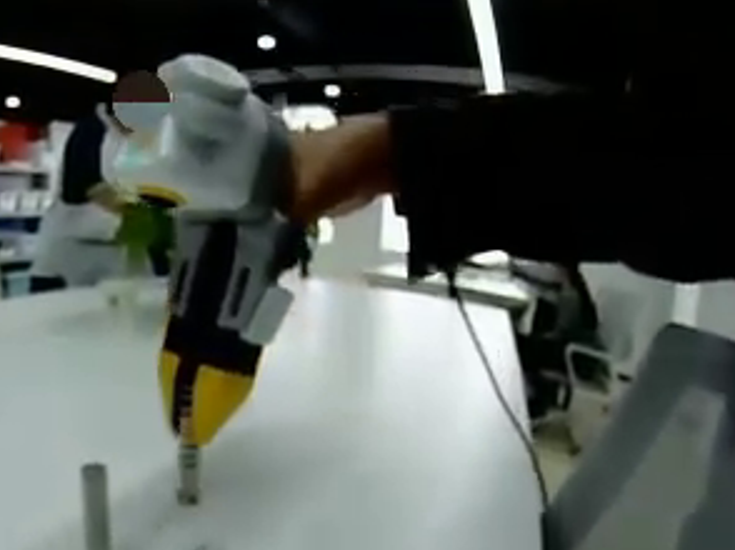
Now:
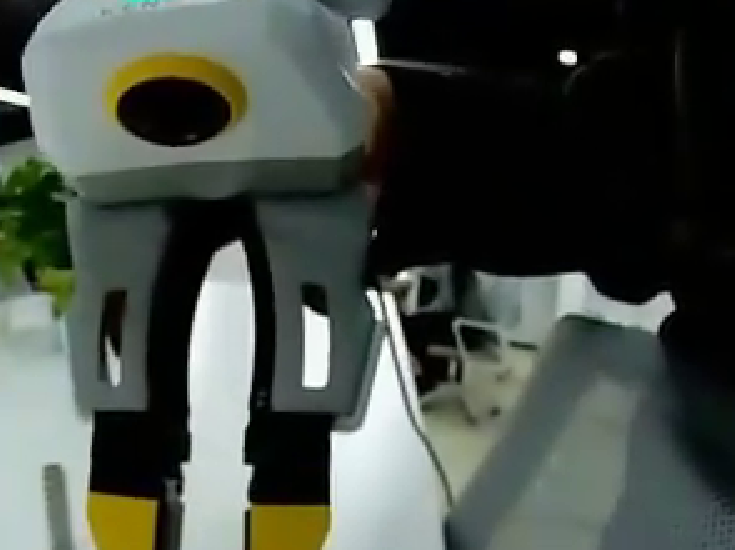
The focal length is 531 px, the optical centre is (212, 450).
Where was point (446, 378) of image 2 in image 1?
[555, 403]
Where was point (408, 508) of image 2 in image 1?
[508, 500]
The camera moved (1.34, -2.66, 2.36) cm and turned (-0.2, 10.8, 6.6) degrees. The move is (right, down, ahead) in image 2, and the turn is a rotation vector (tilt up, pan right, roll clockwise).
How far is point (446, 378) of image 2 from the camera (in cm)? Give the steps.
Same point in image 1: (555, 403)
Lens distortion: too large to triangulate
Estimated depth ≈ 329.9 cm
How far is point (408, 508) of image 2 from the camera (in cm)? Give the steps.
Same point in image 1: (508, 500)
Lens distortion: too large to triangulate
Estimated depth ≈ 35.5 cm
